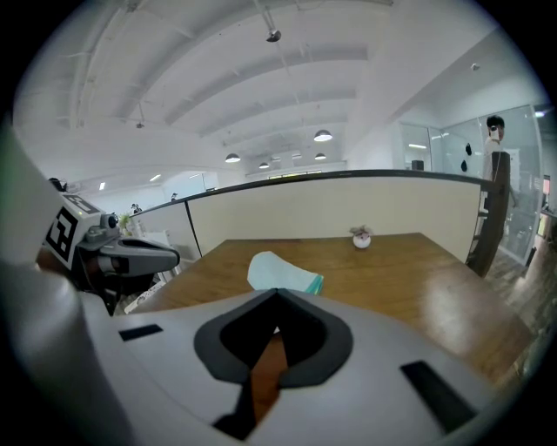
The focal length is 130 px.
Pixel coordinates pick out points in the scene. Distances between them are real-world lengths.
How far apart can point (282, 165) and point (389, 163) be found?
4.144m

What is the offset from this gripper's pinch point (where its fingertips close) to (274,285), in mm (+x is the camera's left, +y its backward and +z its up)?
(6, -182, -89)

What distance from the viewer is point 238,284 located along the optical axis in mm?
343

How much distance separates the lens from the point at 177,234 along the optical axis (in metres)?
0.829

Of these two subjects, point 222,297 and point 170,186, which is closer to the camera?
point 222,297

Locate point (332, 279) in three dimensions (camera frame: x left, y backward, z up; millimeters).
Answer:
(-136, -318, -145)

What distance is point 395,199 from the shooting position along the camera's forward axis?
440mm

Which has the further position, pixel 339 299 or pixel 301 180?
pixel 301 180

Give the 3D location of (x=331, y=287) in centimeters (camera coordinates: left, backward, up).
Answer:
(-12.4, -29.2, -15.4)

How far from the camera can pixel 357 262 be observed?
14.22 inches

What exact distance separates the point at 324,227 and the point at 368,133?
3.978m

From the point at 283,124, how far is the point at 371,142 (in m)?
2.790

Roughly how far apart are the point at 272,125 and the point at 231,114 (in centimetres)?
138.1

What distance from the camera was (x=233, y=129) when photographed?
371.5 centimetres

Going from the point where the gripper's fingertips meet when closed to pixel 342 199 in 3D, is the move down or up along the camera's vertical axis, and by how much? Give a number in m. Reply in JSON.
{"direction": "up", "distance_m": 0.154}

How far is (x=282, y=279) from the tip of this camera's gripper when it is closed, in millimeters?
207

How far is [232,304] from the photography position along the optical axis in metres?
0.074

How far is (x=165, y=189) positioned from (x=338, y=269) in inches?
235.36

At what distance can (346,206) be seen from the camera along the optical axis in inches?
19.83

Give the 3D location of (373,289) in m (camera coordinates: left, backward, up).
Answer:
(-0.218, -0.251, -0.154)

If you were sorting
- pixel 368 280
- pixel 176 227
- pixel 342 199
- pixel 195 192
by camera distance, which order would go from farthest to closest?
1. pixel 195 192
2. pixel 176 227
3. pixel 342 199
4. pixel 368 280

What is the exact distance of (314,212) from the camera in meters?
0.546

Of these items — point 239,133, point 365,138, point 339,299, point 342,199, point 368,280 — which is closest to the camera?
point 339,299

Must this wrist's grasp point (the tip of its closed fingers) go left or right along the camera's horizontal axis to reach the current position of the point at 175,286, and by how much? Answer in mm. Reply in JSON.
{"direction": "left", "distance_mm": 336}

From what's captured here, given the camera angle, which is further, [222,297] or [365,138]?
[365,138]

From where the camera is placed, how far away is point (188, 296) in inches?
11.70

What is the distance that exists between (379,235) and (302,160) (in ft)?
18.480
